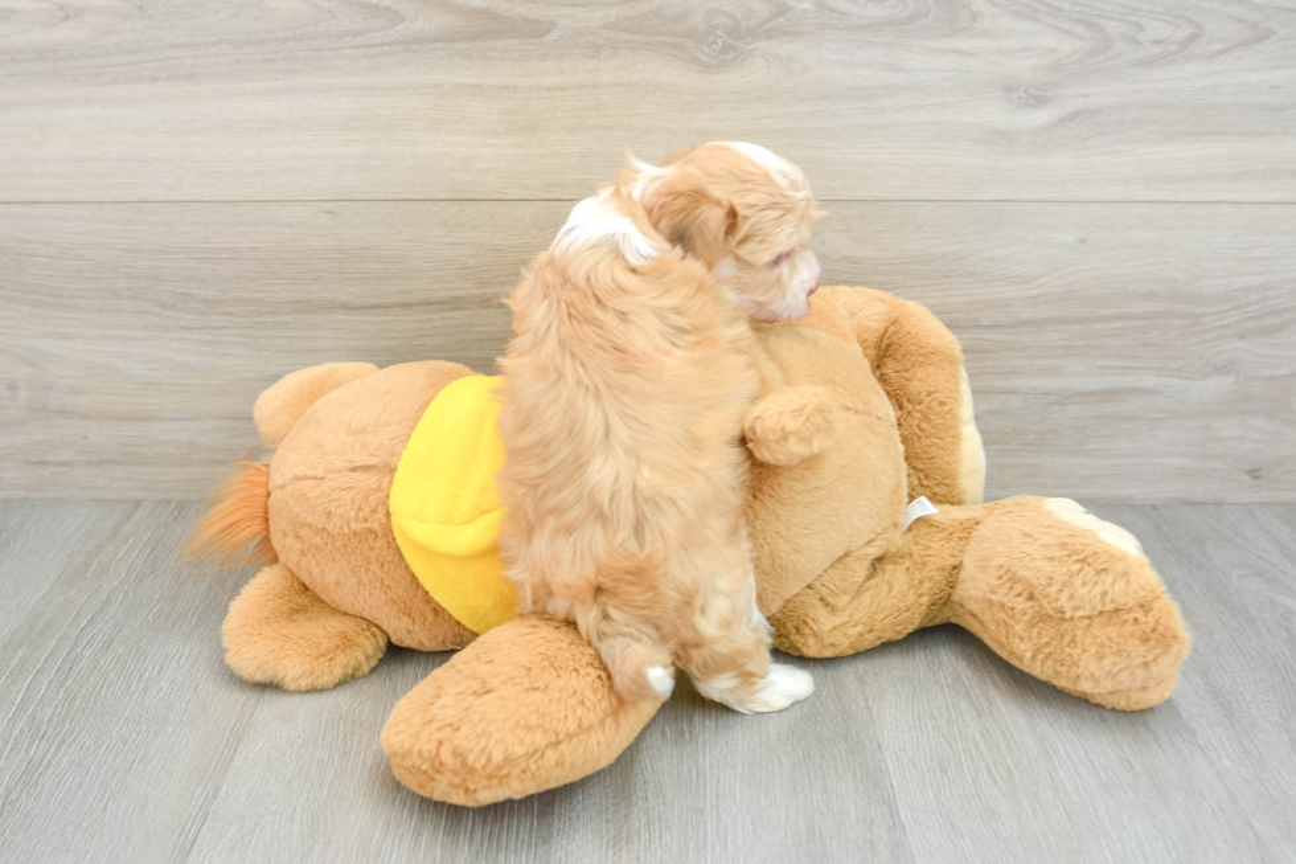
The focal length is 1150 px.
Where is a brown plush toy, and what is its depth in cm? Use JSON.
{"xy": [806, 541], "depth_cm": 62.4}
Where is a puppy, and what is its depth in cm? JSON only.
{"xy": [653, 420], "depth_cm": 55.1}
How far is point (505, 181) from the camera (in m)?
0.733
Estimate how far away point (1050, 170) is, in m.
0.729
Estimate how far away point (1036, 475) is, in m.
0.829
